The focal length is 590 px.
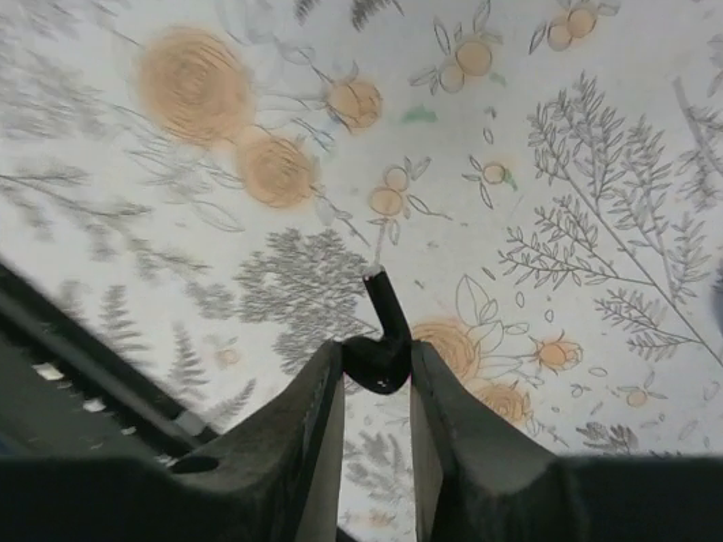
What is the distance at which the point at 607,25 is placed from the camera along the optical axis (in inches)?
7.64

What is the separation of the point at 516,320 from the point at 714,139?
10.2 cm

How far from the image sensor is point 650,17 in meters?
0.19

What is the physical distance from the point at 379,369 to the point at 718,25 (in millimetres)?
164

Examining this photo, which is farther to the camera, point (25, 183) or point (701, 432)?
point (701, 432)

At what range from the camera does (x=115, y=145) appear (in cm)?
22.3

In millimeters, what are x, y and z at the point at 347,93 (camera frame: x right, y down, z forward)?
(-5, -63, 210)

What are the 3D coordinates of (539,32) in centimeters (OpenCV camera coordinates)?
(6.0, -8.0, 19.6)

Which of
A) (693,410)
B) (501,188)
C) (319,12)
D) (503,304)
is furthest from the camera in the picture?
(693,410)

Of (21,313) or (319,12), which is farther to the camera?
(21,313)

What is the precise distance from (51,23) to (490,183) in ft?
0.54

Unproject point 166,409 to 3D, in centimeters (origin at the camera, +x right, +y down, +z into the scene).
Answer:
(-9.4, 6.7, 28.7)

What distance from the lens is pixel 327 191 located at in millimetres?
228

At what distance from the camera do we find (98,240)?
24.3 cm

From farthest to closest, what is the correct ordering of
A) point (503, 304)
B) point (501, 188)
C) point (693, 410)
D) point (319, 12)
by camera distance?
point (693, 410), point (503, 304), point (501, 188), point (319, 12)

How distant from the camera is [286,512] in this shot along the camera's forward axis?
2.08 inches

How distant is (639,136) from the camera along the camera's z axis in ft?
0.69

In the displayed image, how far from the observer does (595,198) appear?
0.22m

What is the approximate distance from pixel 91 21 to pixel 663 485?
22.4cm

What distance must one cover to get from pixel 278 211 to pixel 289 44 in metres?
0.06

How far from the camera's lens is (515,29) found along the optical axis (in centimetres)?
19.7

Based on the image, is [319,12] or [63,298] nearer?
[319,12]

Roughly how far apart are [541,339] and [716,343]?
0.08 meters
